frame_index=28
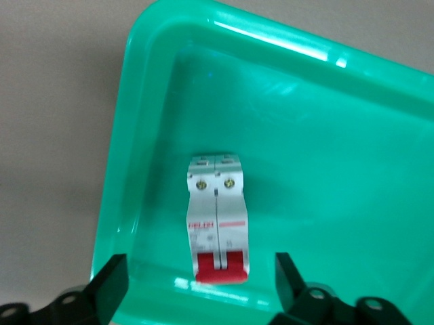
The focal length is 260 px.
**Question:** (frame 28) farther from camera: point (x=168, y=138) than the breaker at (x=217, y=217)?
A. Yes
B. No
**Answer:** A

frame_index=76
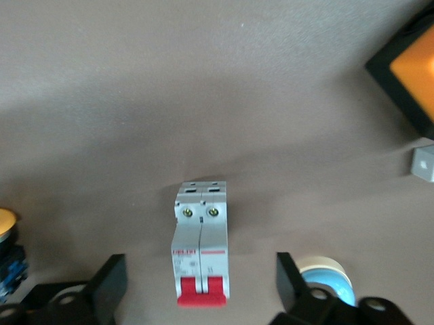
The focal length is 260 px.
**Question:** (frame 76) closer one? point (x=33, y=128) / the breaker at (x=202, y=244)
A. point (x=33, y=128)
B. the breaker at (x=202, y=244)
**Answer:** B

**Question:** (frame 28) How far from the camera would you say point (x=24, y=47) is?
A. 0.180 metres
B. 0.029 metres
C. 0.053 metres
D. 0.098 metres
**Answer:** A

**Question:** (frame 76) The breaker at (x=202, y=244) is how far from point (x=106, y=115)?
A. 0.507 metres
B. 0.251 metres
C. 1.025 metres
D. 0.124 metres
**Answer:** D

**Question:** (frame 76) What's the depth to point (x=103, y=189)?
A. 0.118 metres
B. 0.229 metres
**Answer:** B

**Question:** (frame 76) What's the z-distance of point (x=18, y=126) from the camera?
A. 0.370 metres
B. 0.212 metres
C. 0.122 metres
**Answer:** B

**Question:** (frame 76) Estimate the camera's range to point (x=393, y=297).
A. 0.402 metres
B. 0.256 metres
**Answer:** B

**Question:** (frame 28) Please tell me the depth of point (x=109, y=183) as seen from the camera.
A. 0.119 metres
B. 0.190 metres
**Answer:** B

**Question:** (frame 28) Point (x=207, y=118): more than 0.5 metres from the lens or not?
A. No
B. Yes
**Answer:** A

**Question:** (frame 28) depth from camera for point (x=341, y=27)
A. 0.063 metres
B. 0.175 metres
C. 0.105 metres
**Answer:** B

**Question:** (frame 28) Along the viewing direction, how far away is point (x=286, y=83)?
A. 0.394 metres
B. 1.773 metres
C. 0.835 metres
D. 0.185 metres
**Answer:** D

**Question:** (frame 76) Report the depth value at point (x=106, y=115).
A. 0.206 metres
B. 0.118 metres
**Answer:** A

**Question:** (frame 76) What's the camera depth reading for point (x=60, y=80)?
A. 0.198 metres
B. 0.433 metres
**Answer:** A

